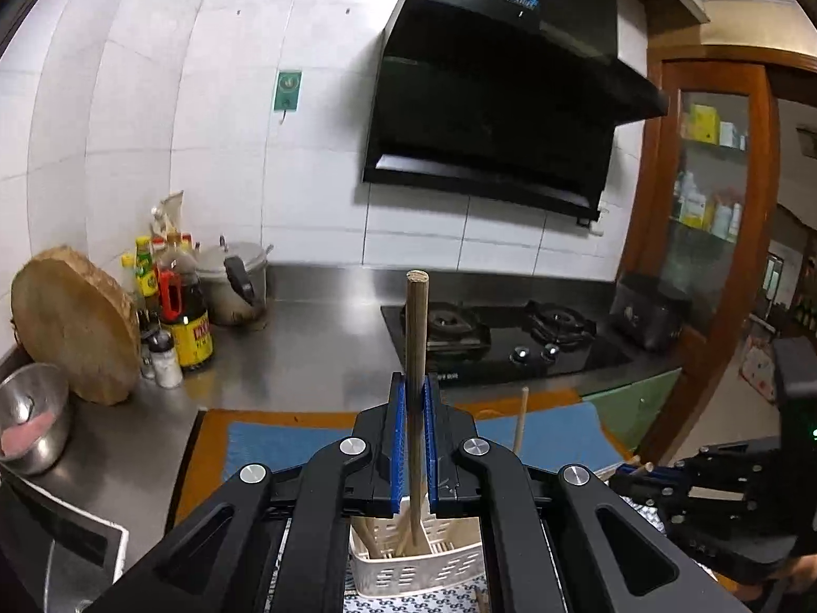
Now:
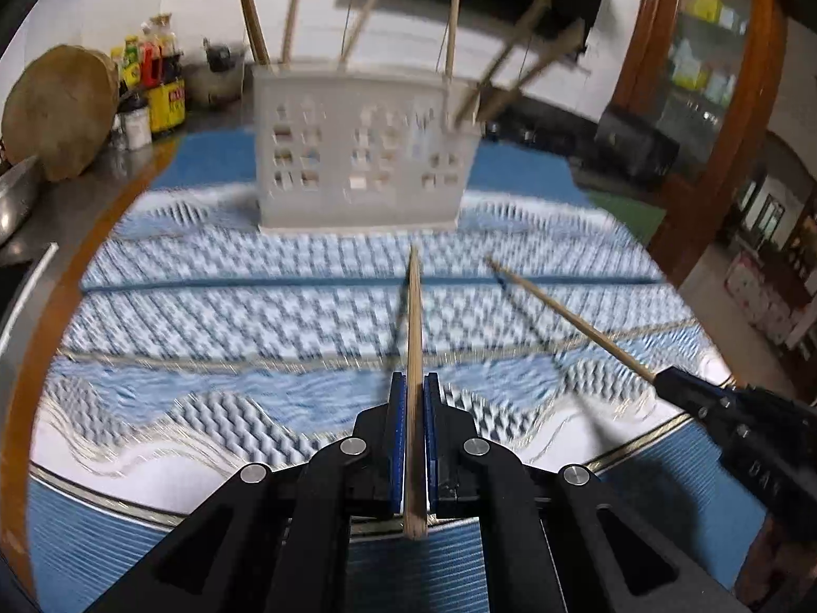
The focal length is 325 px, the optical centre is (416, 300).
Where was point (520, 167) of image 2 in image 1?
[555, 440]
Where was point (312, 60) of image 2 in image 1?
[331, 266]
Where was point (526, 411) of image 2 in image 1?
out of view
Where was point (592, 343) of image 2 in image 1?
out of view
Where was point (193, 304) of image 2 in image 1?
out of view
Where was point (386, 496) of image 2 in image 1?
on the gripper
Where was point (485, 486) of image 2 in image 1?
on the gripper
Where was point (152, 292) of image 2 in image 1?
out of view
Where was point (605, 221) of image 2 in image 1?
hidden
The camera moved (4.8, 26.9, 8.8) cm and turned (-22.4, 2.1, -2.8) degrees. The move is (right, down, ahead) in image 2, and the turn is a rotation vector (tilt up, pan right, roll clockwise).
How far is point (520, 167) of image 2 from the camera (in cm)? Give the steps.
Match in image 1: (555, 440)
Lens distortion: too large to triangulate
Depth by eye ≈ 48.7 cm
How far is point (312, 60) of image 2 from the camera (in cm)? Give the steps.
Match in image 1: (331, 266)
Lens distortion: too large to triangulate
Depth by eye ≈ 78.6 cm
